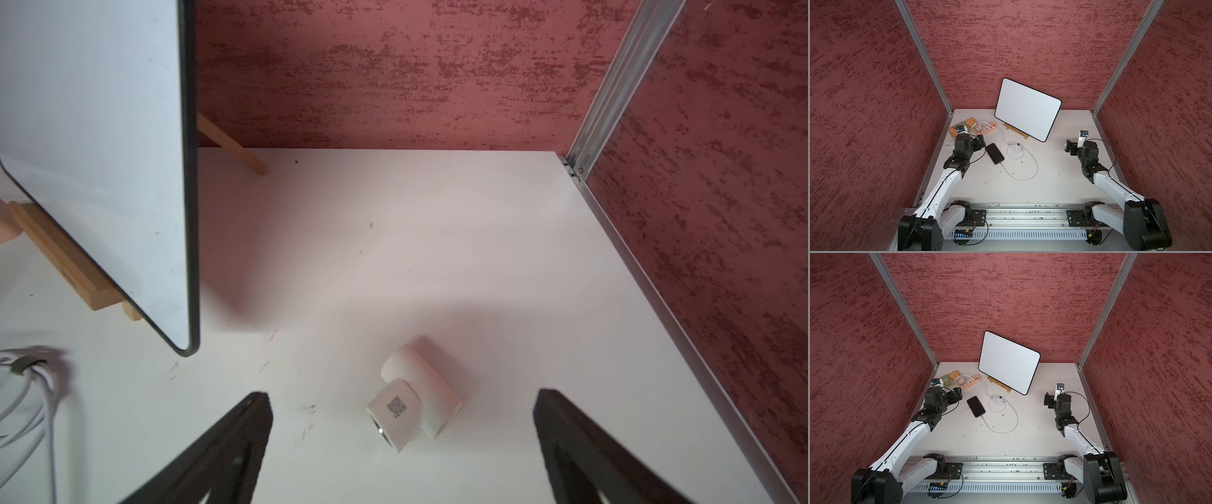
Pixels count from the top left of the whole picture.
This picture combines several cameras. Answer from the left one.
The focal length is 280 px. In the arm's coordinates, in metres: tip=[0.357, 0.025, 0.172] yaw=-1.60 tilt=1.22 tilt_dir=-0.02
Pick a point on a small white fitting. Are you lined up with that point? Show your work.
Small white fitting: pixel (411, 405)
Where the gripper would land if it went straight down: (401, 477)
Error right in the image ≈ 0.007 m
Error up in the image ≈ 0.035 m
Image right, in the arm's axes = (cos(yaw), sin(yaw)) = (cos(-1.60), sin(-1.60)) = (-0.029, -1.000)
Image up, in the arm's axes = (-sin(yaw), cos(yaw)) = (1.000, -0.029)
Move = error right · image right + error up · image up = 0.007 · (-0.029, -1.000) + 0.035 · (1.000, -0.029) = (0.035, -0.008) m
New position = tip + move = (0.357, 0.025) + (0.035, -0.008) = (0.392, 0.017) m
Length of the move = √(0.035² + (-0.008)²) = 0.036 m
Lined up (within 0.02 m)? 0.036 ≥ 0.02, so no
